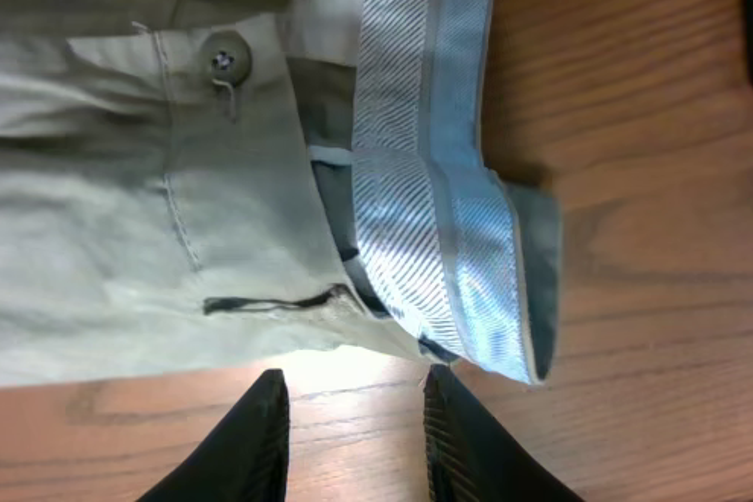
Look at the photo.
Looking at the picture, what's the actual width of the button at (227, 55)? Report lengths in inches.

0.6 in

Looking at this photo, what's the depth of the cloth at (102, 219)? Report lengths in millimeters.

179 mm

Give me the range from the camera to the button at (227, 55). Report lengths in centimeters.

16.6 cm

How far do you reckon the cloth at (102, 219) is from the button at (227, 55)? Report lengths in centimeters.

7.5 cm

